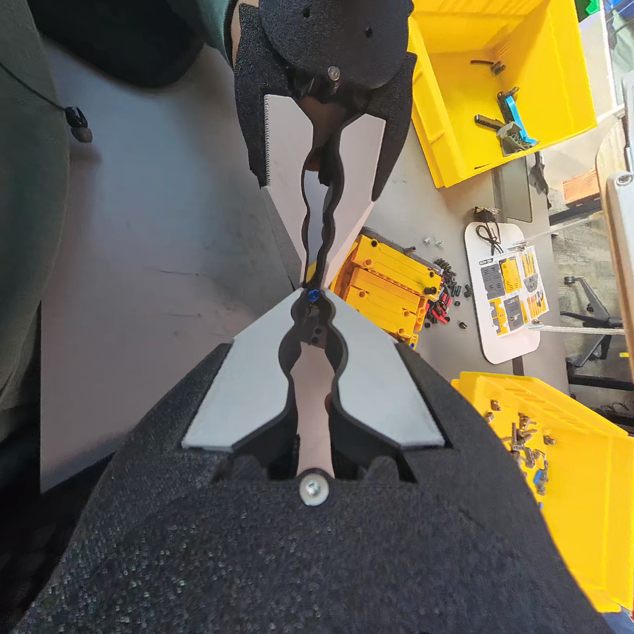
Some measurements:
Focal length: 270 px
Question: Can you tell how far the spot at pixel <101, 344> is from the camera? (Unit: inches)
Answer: Approx. 8.1 in.

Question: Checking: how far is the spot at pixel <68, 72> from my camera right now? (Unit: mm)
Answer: Approx. 212 mm.

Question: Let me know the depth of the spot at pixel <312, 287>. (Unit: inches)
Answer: Approx. 6.6 in.

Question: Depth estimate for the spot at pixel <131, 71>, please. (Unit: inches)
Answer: Approx. 8.8 in.

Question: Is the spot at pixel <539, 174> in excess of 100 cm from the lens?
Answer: Nope.

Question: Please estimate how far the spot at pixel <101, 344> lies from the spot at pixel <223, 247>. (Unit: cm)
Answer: Approx. 12.7 cm.

